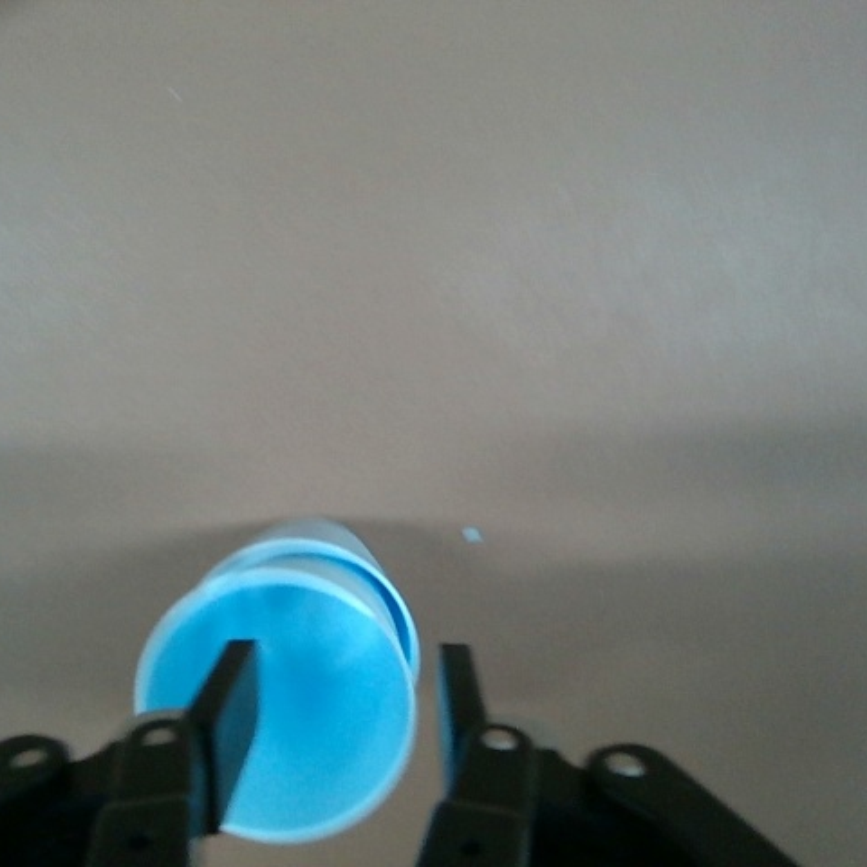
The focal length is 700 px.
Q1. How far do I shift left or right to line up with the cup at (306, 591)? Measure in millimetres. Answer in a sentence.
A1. The lateral move that lines the hand up with the cup at (306, 591) is 20 millimetres to the left.

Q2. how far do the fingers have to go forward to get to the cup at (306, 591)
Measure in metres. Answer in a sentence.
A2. Only counting the approach direction, the cup at (306, 591) is forward of the fingertip plane by 0.086 metres.

